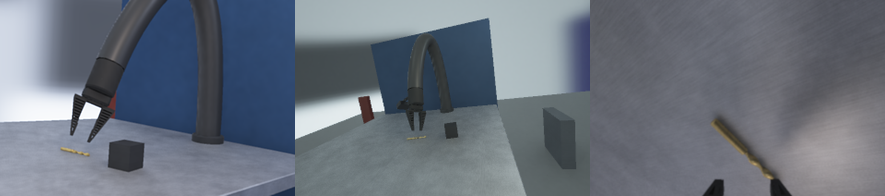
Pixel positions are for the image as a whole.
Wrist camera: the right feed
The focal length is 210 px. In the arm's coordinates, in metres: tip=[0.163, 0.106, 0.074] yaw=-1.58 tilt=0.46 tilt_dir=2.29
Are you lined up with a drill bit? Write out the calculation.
Drill bit: pixel (740, 147)
Spot straight below the gripper: (760, 153)
Offset right in the picture ≈ -0.015 m
Offset up in the picture ≈ 0.008 m
Picture right, in the arm's axes = (cos(yaw), sin(yaw)) = (cos(-1.58), sin(-1.58)) = (-0.009, -1.000)
Picture up, in the arm's axes = (-sin(yaw), cos(yaw)) = (1.000, -0.009)
Move = offset right × picture right + offset up × picture up = -0.015 × (-0.009, -1.000) + 0.008 × (1.000, -0.009) = (0.008, 0.015) m
New position = tip + move = (0.163, 0.106) + (0.008, 0.015) = (0.171, 0.121) m
Distance to move = √(0.008² + 0.015²) = 0.017 m
Lined up (within 0.02 m)? 0.017 < 0.02, so yes
